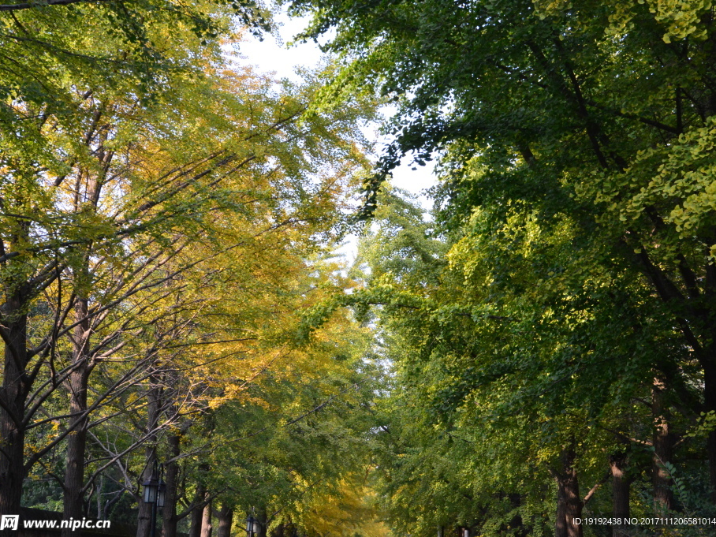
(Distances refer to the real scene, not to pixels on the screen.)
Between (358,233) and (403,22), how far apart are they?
365 cm

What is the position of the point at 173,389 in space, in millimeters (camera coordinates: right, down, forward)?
(-4268, 2814, 16220)

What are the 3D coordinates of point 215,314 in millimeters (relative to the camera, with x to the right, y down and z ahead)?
(-2283, 733, 11233)

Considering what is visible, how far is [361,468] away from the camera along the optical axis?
23770 millimetres

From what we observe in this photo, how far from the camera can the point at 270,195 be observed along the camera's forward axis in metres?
10.2

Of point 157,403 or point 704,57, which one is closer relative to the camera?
point 704,57

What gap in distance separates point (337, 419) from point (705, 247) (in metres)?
14.8

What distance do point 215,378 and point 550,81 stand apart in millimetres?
9433

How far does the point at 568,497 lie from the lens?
54.5ft

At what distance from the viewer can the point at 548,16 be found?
6.97 meters

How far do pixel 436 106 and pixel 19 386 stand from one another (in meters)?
7.32

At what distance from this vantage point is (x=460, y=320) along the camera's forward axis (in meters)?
11.1

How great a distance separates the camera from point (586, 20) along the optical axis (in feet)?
22.6

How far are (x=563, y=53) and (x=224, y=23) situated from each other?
18.5 ft

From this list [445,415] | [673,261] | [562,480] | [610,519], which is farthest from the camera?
[562,480]

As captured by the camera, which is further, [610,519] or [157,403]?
[157,403]

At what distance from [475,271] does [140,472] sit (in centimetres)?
1203

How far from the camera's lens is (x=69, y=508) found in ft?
40.3

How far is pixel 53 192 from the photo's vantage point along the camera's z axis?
880 centimetres

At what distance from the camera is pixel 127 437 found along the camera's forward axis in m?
19.3

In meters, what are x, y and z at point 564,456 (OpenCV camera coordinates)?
(4.73, 4.29, 16.12)

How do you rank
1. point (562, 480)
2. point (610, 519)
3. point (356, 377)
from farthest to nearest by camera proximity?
1. point (356, 377)
2. point (562, 480)
3. point (610, 519)

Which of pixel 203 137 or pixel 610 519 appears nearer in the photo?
pixel 203 137
